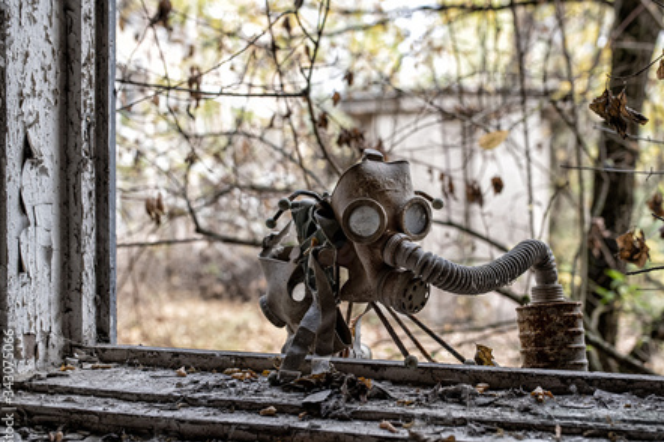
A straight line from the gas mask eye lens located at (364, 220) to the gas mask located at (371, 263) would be 3.0 in long.
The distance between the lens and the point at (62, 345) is 45.9 in.
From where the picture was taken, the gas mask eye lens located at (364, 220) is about 40.7 in away.
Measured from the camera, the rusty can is 43.3 in away.
